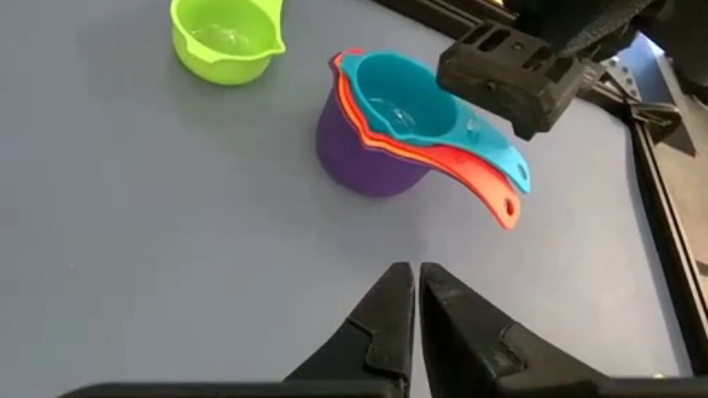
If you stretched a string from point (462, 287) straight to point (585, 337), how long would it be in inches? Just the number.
10.8
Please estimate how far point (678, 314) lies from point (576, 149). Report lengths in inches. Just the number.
6.6
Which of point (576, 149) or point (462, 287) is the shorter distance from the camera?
point (462, 287)
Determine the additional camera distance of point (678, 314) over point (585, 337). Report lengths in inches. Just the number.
1.9
